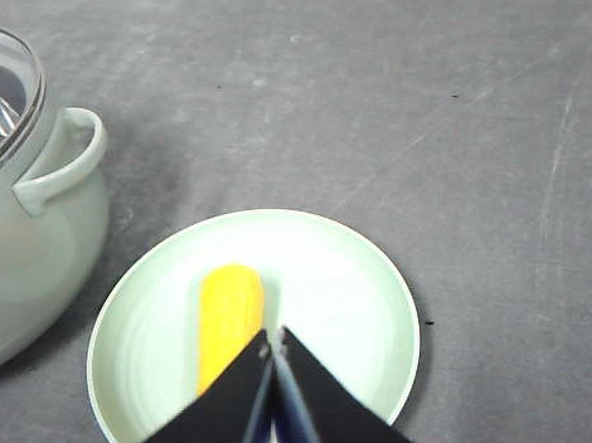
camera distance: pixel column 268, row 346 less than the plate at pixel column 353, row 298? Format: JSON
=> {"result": true}
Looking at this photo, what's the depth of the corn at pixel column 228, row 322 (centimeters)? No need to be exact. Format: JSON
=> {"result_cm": 33}
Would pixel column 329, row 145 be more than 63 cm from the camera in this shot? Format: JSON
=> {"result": false}
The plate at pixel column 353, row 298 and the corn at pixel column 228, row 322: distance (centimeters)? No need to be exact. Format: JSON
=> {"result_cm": 9}
